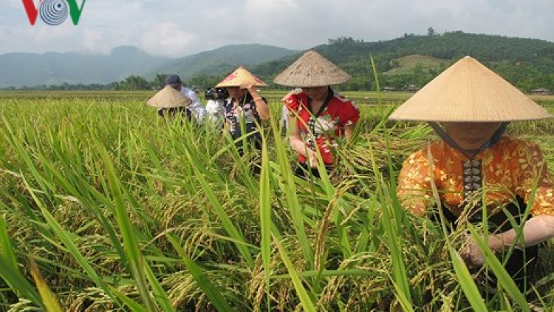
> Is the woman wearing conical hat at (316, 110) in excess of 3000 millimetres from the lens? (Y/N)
Y
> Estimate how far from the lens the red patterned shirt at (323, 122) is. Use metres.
~3.775 metres
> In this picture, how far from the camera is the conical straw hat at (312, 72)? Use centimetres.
~391.2 centimetres
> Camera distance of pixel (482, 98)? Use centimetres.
~256.1 centimetres
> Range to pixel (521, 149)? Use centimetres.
~267.7 centimetres
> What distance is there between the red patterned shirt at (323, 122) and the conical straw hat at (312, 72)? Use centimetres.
~32.4 centimetres
